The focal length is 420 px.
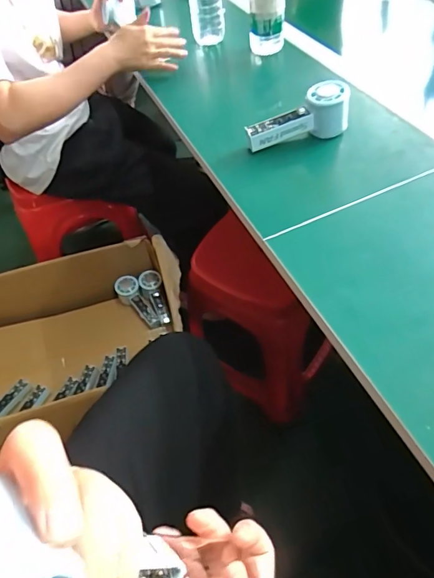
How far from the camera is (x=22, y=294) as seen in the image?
1053mm

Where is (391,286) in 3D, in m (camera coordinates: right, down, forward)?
(0.191, -0.003, 0.462)

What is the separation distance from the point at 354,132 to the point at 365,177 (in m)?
0.10

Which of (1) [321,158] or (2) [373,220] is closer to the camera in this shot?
(2) [373,220]

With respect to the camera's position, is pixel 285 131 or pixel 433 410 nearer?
pixel 433 410

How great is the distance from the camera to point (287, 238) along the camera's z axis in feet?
1.72

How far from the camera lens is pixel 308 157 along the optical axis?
2.018ft

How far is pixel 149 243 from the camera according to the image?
1.02 meters

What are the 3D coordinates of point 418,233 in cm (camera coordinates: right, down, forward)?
(23.8, -6.5, 50.0)

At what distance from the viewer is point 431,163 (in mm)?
569

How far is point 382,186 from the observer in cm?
55.6

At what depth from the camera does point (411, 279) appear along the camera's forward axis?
46.3cm

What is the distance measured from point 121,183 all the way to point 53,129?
200 millimetres

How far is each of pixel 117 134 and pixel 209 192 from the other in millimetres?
270

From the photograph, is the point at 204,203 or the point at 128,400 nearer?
the point at 128,400

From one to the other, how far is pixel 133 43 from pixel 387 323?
2.299 feet

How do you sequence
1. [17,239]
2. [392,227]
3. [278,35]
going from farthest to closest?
[17,239], [278,35], [392,227]

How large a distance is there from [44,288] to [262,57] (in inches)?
28.68

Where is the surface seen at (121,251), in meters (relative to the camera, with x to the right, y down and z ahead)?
(-0.233, -0.092, 1.030)

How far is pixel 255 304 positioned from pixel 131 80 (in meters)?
1.44

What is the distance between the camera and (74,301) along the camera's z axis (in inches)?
43.74

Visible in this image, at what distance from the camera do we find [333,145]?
628mm

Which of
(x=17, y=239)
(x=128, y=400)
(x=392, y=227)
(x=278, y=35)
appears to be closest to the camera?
(x=392, y=227)
